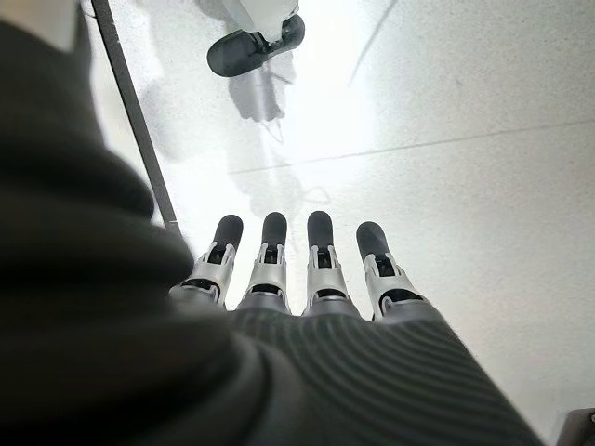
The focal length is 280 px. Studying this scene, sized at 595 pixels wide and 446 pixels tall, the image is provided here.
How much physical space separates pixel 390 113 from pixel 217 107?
0.34 m

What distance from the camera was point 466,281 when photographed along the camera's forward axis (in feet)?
2.07

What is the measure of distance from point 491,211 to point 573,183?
153mm

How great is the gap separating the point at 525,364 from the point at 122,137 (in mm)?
1059

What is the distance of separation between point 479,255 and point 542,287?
0.559ft

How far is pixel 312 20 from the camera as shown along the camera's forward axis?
1.607ft

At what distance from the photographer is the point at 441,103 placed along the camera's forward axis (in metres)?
0.51

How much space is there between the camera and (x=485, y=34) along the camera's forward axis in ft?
1.52

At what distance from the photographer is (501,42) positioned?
0.47 metres

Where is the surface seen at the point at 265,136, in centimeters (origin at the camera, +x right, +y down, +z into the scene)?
(-1.9, -18.6, 57.4)

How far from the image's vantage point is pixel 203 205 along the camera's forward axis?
2.130ft

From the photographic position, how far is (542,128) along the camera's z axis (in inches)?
19.78

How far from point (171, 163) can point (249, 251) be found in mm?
273

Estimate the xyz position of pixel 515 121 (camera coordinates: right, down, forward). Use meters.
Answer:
(0.445, -0.193, 0.504)

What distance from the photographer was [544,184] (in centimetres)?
53.5

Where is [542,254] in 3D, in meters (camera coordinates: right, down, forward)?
(0.575, 0.062, 0.585)

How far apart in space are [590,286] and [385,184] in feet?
1.73

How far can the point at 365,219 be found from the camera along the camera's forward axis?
61.1cm
